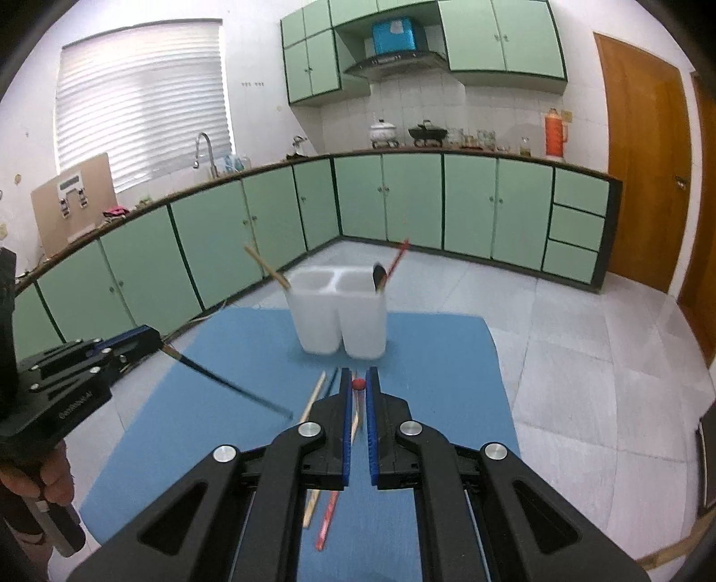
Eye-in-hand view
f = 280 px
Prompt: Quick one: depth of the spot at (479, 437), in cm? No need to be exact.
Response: 28

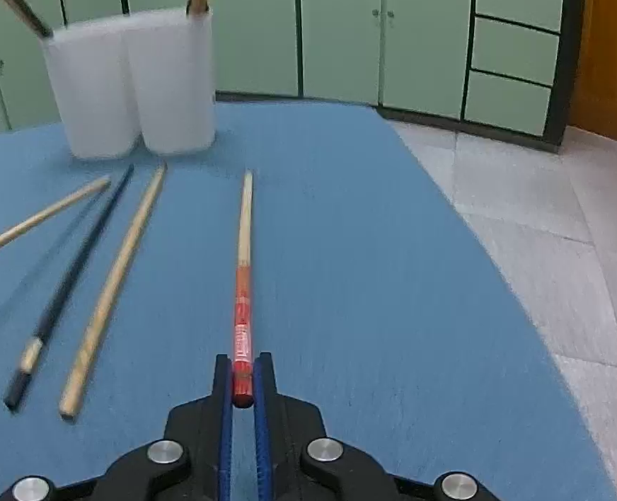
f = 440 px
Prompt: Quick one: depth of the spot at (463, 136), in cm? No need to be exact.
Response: 174

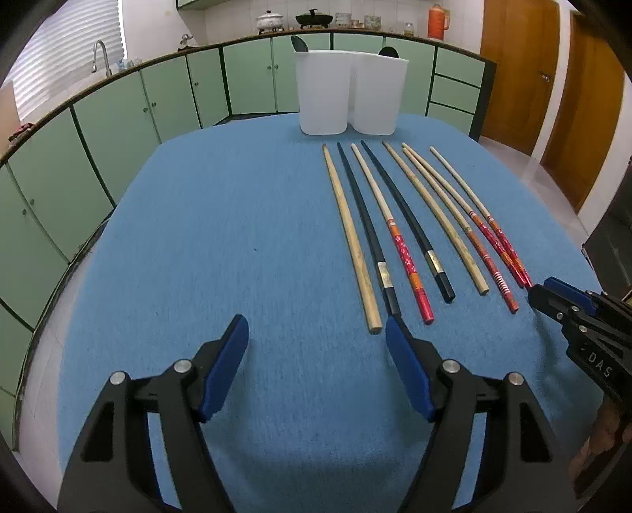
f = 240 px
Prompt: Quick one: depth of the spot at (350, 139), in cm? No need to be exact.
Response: 30

